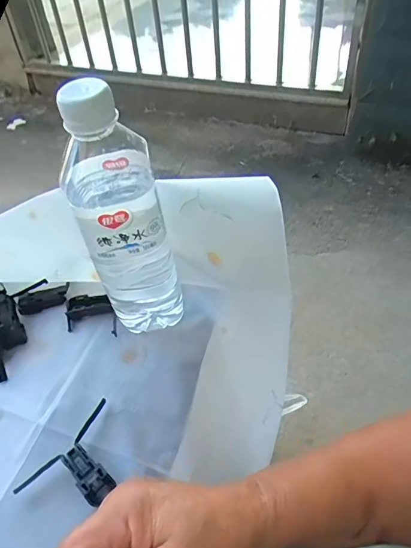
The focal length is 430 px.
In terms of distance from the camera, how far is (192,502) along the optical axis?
225 mm

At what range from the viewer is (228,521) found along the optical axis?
0.221 metres

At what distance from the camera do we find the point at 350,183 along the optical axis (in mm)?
1423

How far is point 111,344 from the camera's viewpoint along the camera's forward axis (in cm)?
38.3

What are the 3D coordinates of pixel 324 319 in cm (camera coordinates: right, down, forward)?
(28.4, 10.8, 103.4)

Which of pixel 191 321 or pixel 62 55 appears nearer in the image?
pixel 191 321

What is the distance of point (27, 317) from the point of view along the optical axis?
16.24 inches

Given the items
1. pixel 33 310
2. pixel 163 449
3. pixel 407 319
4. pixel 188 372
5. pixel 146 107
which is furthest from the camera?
pixel 146 107

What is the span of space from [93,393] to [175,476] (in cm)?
9.5

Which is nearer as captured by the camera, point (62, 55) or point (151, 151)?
point (151, 151)

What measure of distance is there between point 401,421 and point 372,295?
806mm

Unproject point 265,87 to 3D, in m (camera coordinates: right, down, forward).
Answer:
(0.229, -0.714, 1.660)

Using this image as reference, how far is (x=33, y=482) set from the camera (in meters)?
0.306

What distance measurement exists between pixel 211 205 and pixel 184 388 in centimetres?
14.8

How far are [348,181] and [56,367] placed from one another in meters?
1.268

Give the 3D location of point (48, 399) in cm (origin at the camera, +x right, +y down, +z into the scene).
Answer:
(-12.9, 10.3, 35.6)

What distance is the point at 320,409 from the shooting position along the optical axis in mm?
866

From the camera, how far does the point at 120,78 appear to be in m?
1.827

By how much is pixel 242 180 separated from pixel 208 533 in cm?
25.5

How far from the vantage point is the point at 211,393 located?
0.350m

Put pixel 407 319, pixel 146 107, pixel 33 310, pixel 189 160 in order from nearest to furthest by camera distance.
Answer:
pixel 33 310 → pixel 407 319 → pixel 189 160 → pixel 146 107

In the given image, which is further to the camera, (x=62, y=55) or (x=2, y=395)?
(x=62, y=55)

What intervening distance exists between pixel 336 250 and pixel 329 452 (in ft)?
3.232
